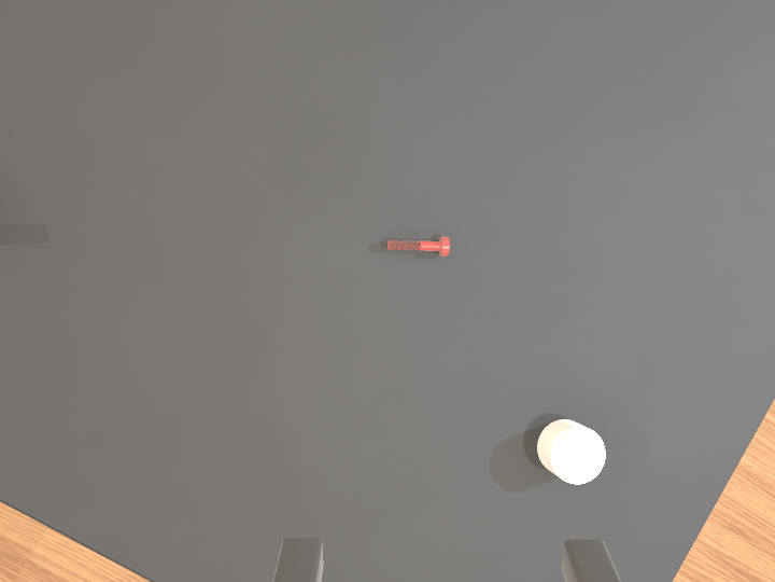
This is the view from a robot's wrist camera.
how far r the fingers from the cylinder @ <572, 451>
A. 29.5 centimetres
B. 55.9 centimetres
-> A.
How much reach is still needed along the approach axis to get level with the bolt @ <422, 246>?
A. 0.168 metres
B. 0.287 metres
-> B.
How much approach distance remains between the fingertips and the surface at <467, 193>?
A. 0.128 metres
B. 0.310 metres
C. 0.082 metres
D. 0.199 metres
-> B.
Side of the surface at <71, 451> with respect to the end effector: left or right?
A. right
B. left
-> B.
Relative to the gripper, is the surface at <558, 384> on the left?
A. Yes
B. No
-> B.
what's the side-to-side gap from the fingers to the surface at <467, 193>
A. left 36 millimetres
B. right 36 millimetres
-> B.
